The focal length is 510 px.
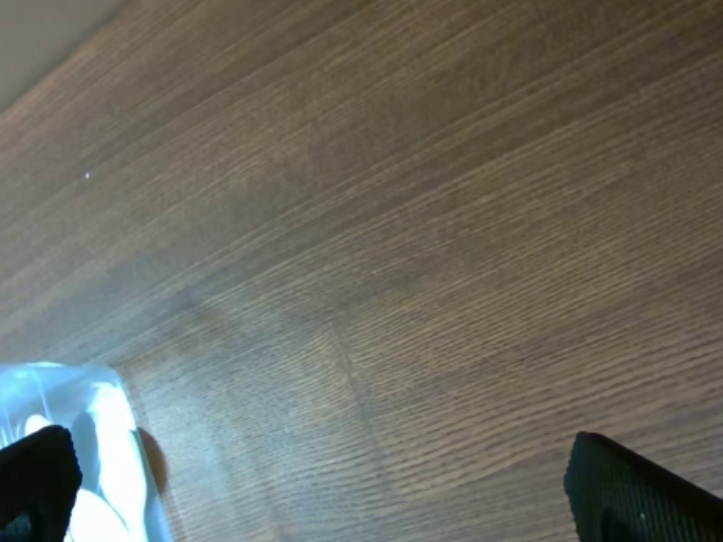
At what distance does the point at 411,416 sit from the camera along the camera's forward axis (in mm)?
264

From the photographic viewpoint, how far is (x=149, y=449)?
12.30 inches

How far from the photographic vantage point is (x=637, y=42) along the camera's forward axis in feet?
0.827

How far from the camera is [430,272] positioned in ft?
0.886

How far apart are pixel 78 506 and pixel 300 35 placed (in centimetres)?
33.6

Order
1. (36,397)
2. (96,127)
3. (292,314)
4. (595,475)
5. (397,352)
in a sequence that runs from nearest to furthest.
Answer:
(595,475) → (397,352) → (292,314) → (36,397) → (96,127)

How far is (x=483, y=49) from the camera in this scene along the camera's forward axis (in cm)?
27.6

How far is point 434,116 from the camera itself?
28.0 centimetres

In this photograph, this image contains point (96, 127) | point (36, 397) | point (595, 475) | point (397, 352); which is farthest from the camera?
point (96, 127)

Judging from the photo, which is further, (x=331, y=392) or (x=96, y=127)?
(x=96, y=127)

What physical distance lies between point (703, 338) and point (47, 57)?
46.6 cm

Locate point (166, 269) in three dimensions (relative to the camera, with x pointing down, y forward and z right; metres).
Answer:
(-0.001, 0.325, -0.129)

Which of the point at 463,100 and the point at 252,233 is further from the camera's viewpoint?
the point at 252,233

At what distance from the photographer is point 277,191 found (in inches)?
12.02

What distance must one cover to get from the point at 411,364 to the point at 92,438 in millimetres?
218

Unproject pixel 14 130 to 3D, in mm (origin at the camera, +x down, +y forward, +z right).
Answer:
(-116, 392, -285)

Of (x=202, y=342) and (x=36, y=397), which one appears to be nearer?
(x=202, y=342)

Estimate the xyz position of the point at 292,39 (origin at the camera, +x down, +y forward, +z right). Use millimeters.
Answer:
(-146, 315, -44)

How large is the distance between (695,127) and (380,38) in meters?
0.167

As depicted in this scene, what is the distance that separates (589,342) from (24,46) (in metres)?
0.431

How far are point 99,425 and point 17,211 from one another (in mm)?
189

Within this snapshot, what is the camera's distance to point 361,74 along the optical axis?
297 mm

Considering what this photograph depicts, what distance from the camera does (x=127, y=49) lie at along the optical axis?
361 millimetres
